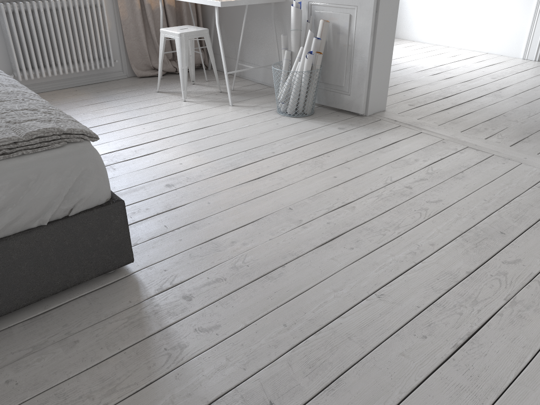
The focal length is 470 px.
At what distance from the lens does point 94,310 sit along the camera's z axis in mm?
1658

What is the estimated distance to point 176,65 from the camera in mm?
4629

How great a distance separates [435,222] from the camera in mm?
2193

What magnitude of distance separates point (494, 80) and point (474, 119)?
134 cm

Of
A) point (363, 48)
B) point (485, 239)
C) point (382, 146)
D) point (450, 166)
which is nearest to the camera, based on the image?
point (485, 239)

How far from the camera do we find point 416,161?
2815 mm

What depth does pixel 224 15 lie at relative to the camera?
14.7 ft

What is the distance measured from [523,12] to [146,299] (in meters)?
5.45

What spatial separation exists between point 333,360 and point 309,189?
1.17 m

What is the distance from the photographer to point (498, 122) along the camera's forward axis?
11.3 ft

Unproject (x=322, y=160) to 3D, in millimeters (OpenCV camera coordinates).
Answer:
(317, -243, 2824)

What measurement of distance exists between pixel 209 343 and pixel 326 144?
183 cm

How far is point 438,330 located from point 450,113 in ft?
8.13

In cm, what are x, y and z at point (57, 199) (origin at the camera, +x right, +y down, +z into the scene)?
(-70, 0, 154)

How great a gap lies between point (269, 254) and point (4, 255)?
0.96 m

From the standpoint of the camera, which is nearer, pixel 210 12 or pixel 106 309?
pixel 106 309

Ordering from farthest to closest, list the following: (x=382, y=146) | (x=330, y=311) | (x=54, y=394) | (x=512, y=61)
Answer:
(x=512, y=61) → (x=382, y=146) → (x=330, y=311) → (x=54, y=394)

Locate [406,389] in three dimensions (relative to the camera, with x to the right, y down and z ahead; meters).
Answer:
(0.40, 0.55, 1.37)

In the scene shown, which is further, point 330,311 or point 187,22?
point 187,22

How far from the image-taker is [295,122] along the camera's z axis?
11.3ft

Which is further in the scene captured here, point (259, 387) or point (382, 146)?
point (382, 146)

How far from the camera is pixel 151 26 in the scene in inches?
171

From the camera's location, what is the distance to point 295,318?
163cm
